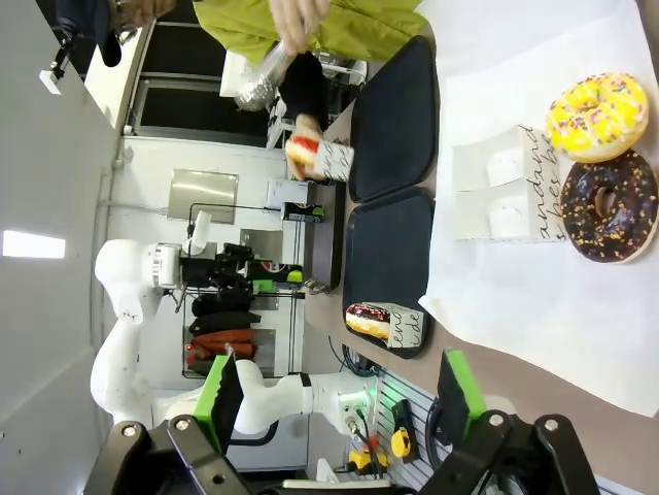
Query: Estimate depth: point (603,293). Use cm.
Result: 23.2 centimetres
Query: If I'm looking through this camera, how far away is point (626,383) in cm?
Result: 20.3 centimetres
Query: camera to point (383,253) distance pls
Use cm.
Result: 62.3 centimetres
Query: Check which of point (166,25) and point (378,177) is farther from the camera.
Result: point (166,25)
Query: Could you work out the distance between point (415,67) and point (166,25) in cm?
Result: 351.4 centimetres
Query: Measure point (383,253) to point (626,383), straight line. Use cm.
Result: 45.1 centimetres
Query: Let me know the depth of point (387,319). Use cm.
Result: 49.4 centimetres
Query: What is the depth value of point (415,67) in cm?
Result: 52.0 centimetres
